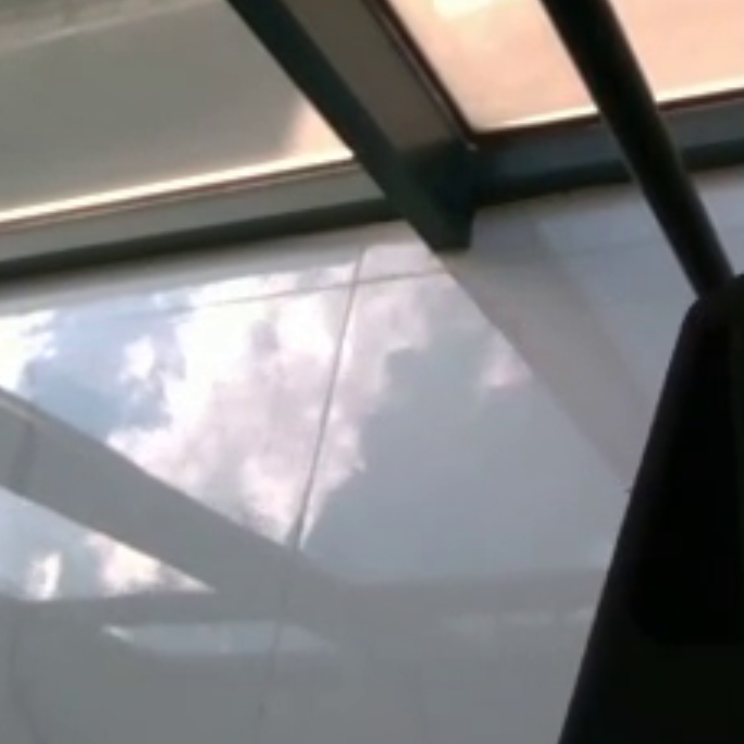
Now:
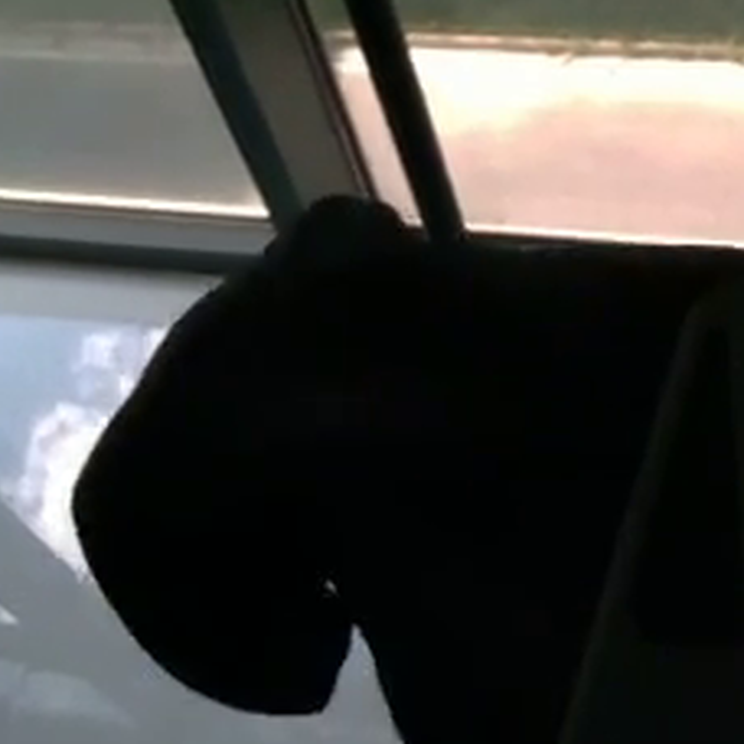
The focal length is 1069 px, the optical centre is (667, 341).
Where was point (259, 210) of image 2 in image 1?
[339, 152]
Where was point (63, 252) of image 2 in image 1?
[160, 240]
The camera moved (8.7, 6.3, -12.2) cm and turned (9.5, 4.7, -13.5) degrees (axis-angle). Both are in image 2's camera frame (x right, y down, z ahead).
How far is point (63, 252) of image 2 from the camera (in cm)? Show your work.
In image 1: (160, 240)
Lens distortion: small
With the camera's turn undone = (160, 240) rotated by (-9.5, -4.7, 13.5) degrees = (74, 286)
Disparity in y = 286 − 252 = 34 px
Pixels from centre = 286 − 341 = -55 px
Depth = (focal length × move down − pixels from centre × move ahead) ÷ disparity = (1069 × 6.3 − (-55) × (-12.2)) ÷ 34 = (6734.7 − 671) ÷ 34 = 6063.7 ÷ 34 = 178.3 cm
